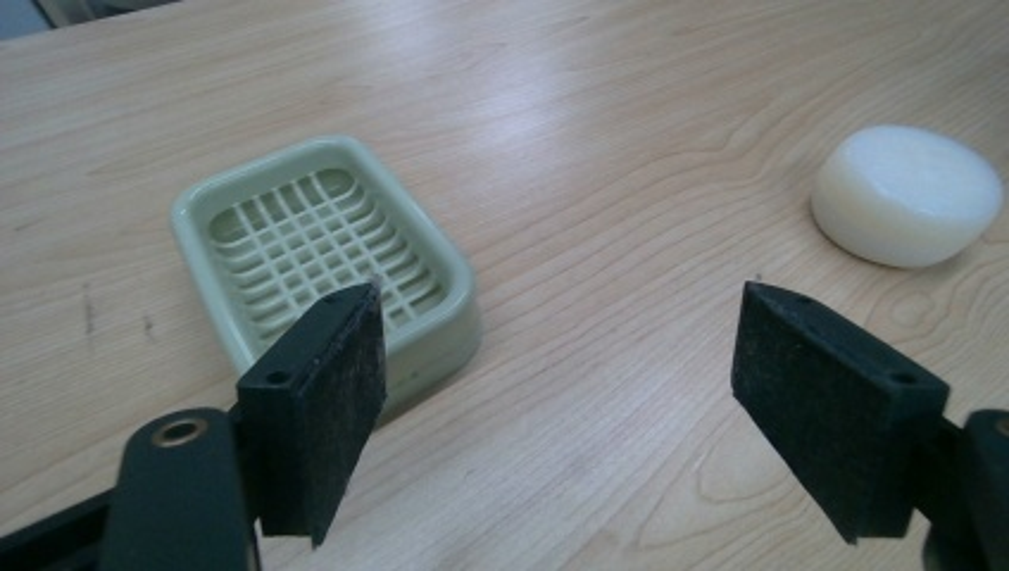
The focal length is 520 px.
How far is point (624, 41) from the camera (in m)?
0.352
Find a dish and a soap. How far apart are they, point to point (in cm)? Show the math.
Dish: pixel (322, 255), depth: about 21.0 cm
Soap: pixel (907, 193), depth: about 20.8 cm
Difference across the image: about 23.9 cm
Depth difference = 21.0 - 20.8 = 0.2 cm
Straight-line distance = sqrt(difference across the image^2 + depth difference^2) = sqrt(23.9^2 + 0.2^2) = 23.9 cm
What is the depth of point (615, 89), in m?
0.316
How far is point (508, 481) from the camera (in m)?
0.172
